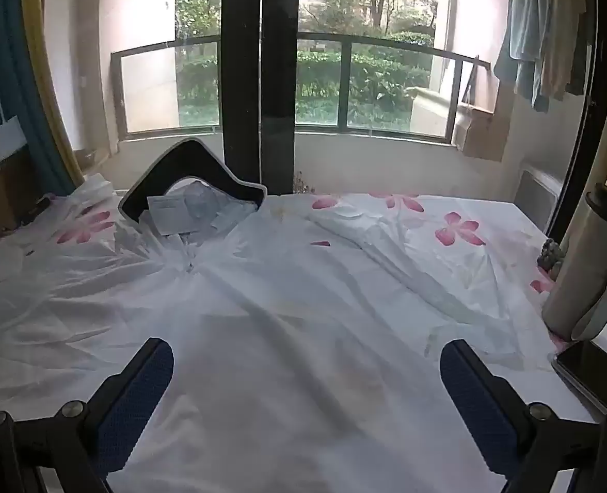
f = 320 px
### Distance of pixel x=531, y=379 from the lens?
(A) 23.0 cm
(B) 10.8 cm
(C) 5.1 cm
(A) 23.0 cm

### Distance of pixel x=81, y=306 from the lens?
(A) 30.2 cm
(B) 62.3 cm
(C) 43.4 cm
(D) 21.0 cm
(A) 30.2 cm

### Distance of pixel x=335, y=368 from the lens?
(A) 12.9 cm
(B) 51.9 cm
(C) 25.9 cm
(C) 25.9 cm

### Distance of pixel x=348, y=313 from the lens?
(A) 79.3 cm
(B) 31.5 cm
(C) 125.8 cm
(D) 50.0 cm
(B) 31.5 cm

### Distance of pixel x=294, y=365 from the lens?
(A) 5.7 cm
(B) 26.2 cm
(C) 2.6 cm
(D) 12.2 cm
(B) 26.2 cm

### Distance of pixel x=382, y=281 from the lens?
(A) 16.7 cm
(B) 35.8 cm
(B) 35.8 cm

